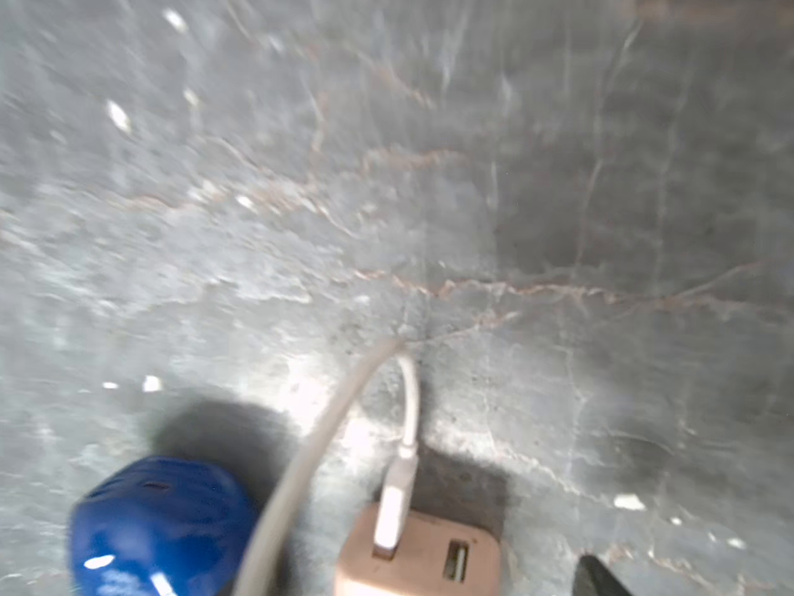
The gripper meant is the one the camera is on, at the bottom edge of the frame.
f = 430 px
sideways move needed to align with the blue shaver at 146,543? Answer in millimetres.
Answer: 72 mm to the left.
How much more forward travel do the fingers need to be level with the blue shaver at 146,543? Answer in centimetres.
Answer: 1.1 cm.
